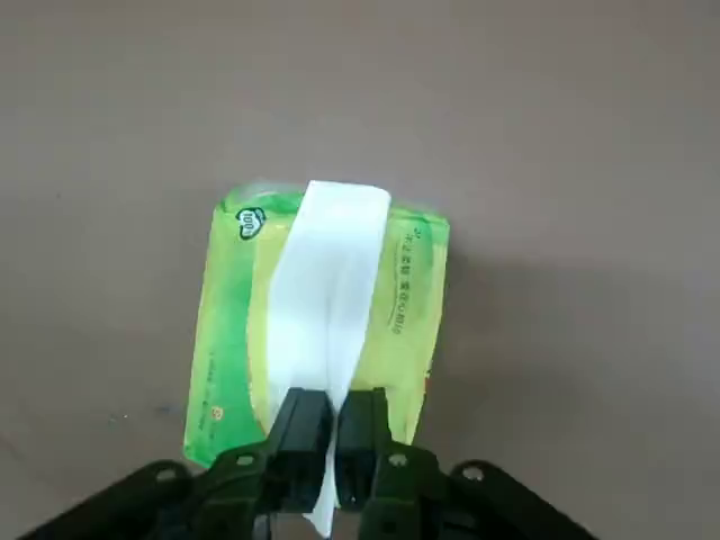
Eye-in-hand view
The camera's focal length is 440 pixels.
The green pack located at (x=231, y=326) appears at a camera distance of 18.3 cm.
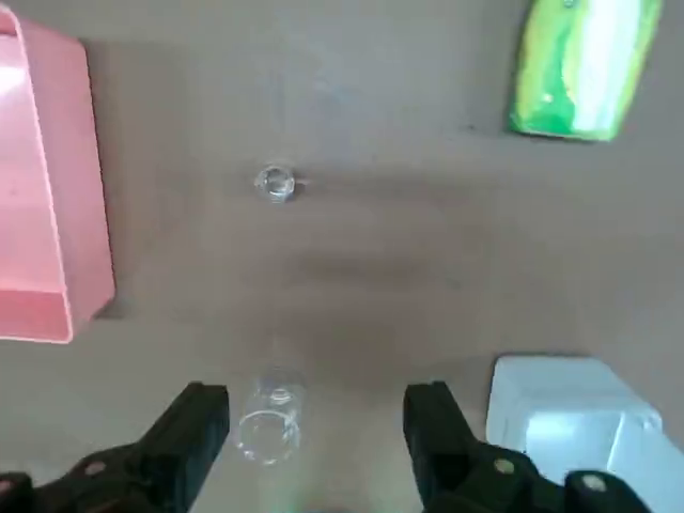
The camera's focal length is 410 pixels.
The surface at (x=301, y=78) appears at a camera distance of 44.6 cm.
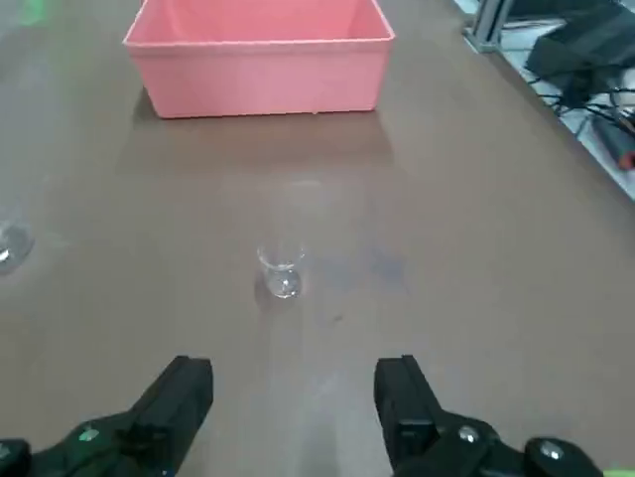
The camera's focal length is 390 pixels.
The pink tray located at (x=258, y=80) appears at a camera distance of 48.2 cm.
